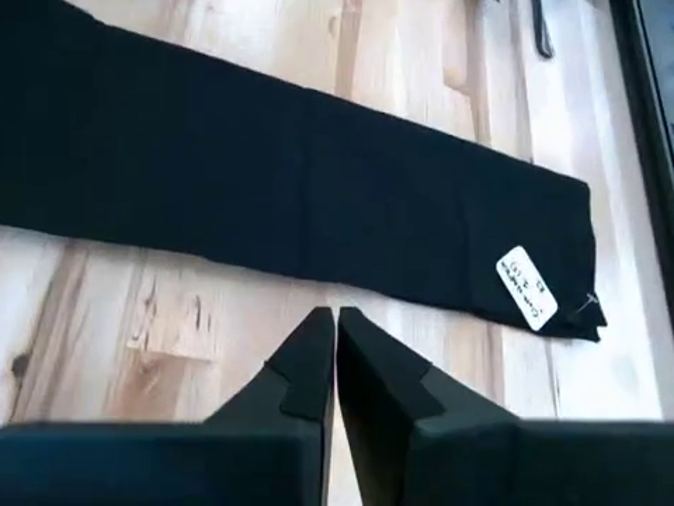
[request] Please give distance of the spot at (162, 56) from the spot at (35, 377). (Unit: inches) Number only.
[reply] 6.7
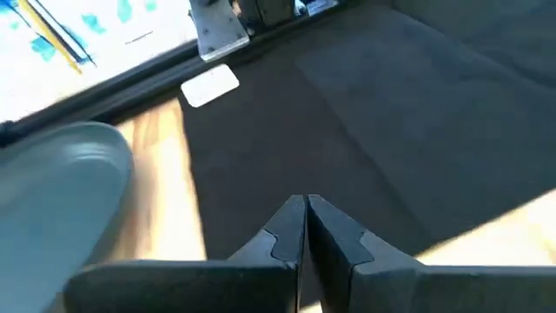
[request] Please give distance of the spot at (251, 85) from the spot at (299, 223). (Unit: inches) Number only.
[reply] 9.0
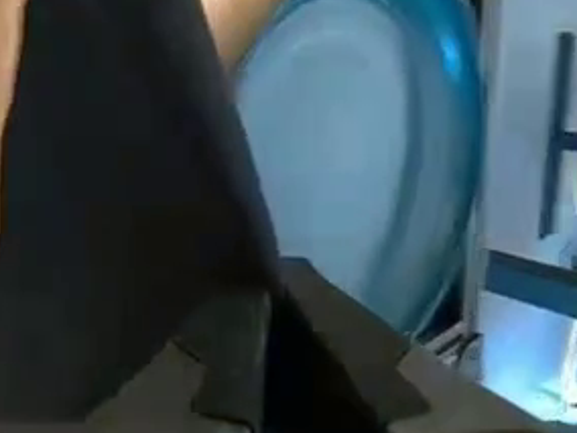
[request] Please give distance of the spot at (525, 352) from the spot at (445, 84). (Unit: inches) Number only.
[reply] 93.6
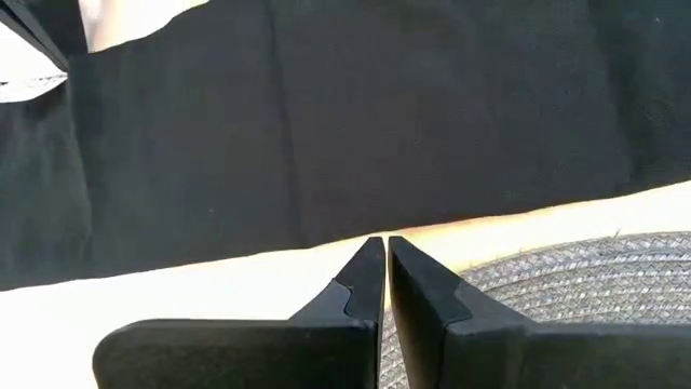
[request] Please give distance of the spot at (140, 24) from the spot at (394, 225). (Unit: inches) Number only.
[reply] 6.6
